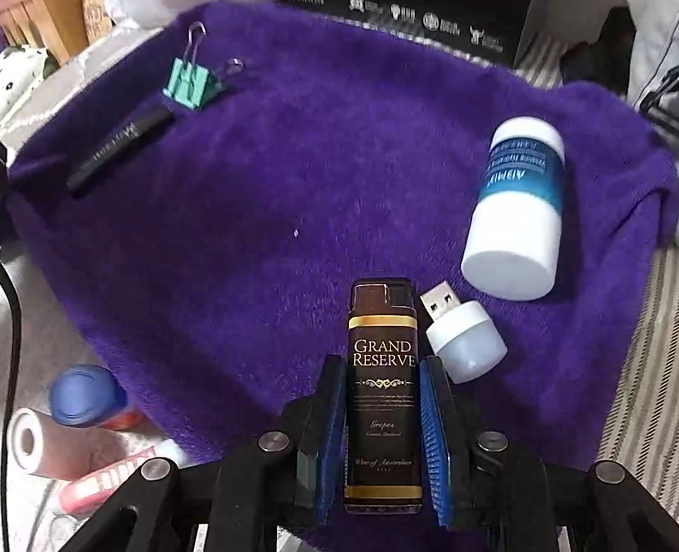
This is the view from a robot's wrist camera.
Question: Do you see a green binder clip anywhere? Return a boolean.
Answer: true

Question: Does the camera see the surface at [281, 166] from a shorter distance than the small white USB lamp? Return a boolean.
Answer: false

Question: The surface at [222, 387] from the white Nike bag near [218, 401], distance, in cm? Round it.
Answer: white Nike bag not found

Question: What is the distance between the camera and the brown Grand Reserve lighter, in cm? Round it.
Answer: 12

